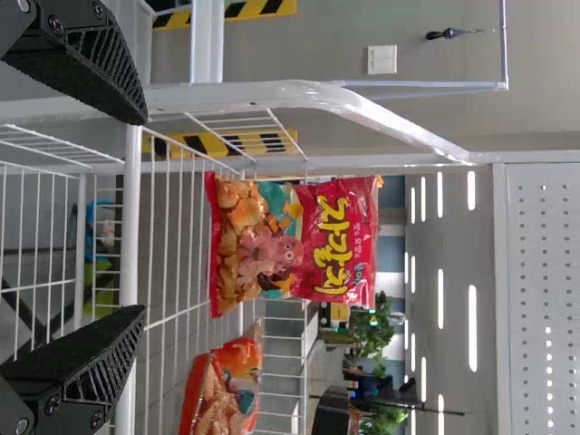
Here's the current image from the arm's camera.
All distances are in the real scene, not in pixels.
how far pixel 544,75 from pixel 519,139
I get 24.8 cm.
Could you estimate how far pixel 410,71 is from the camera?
I'd estimate 147.7 cm.
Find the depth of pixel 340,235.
It's 43.8 cm away.
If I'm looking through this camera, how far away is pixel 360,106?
I'd estimate 27.5 cm.
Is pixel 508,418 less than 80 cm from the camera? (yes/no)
yes
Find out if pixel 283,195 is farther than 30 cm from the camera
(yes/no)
yes
